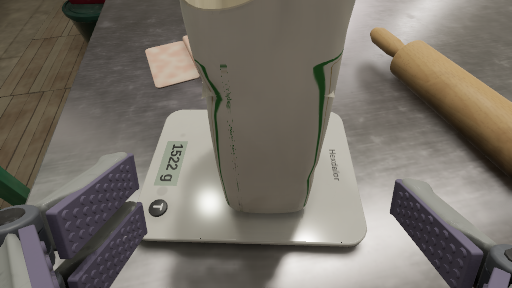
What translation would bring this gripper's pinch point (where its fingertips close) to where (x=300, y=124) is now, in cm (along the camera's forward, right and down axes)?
(2.8, 2.2, -3.6)

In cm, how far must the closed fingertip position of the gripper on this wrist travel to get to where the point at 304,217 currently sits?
13.4

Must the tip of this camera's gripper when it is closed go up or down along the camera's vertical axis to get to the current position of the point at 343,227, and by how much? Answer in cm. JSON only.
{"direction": "down", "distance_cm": 5.1}

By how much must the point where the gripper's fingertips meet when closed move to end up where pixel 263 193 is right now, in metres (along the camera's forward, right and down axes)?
(0.088, 0.002, 0.016)

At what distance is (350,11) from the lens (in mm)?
118

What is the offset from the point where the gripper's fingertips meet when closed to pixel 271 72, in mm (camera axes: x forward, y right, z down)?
(5, 4, -61)

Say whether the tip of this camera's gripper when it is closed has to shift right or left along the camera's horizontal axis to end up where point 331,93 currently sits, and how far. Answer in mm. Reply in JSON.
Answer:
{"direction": "right", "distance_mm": 37}

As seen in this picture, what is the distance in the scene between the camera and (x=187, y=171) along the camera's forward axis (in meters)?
0.29

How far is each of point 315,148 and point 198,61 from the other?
92mm

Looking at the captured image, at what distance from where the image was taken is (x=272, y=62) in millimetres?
132

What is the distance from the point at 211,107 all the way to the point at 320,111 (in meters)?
0.06

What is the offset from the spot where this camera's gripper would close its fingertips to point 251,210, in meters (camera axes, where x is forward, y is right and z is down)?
(0.111, -0.008, 0.035)

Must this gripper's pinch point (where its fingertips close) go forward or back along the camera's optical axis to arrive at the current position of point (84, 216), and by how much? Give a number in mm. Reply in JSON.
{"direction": "back", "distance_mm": 38}

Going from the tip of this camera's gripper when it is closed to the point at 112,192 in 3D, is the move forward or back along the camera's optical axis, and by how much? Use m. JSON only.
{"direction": "back", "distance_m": 0.022}

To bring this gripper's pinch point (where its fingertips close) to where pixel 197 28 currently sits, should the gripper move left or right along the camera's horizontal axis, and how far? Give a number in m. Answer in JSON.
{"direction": "left", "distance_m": 0.030}

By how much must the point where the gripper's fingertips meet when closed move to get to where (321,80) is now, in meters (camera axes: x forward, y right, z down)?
(0.007, 0.029, -0.057)

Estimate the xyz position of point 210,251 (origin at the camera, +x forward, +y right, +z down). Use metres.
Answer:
(0.251, -0.042, 0.100)

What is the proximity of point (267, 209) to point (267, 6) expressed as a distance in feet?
0.56

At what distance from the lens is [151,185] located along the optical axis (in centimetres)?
27.7

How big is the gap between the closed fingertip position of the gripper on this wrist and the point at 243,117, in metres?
0.05
